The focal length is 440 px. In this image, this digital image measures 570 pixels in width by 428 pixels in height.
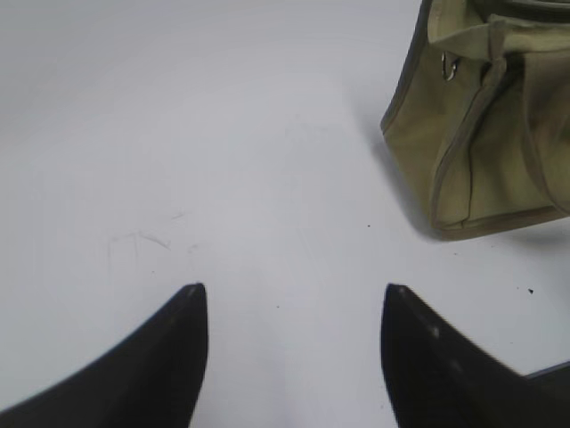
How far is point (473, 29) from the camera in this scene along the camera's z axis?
29.6 cm

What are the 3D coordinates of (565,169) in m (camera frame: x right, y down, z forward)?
(0.219, -0.023, 0.346)

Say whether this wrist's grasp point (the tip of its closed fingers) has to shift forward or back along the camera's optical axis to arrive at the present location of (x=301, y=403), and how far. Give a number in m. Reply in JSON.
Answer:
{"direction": "forward", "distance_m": 0.213}

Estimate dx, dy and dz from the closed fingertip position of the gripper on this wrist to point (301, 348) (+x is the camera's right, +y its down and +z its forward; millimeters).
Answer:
(11, 90, 241)

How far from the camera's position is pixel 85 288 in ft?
1.346

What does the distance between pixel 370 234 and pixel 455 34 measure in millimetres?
197

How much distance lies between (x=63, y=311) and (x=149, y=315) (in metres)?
0.078

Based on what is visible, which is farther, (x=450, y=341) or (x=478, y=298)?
(x=478, y=298)

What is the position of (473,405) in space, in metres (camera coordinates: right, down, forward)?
(0.028, 0.031, 0.067)

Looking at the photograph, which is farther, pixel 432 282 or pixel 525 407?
pixel 432 282

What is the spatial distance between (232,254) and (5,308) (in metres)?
0.208

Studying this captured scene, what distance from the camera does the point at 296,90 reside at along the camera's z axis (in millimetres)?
600

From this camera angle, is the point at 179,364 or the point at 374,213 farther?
the point at 374,213

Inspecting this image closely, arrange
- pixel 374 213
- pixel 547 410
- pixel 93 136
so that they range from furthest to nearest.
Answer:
pixel 93 136, pixel 374 213, pixel 547 410

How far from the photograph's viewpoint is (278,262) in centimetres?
41.8

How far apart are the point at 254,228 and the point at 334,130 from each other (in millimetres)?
175

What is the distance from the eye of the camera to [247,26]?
72.7 centimetres

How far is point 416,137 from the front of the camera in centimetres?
43.9

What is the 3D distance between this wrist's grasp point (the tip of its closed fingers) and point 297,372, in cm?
25.1

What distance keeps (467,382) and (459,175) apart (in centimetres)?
33.1

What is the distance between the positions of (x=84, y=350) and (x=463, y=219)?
0.352 m

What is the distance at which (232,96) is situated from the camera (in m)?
0.598

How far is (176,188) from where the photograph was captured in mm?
489

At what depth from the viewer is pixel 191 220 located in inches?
17.99

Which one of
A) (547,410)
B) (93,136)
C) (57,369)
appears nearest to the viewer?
(547,410)

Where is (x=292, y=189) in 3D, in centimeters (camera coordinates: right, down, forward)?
(0.8, -1.1, 47.8)

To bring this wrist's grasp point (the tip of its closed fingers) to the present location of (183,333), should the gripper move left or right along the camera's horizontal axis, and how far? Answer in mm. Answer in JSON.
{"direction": "left", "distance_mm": 24}
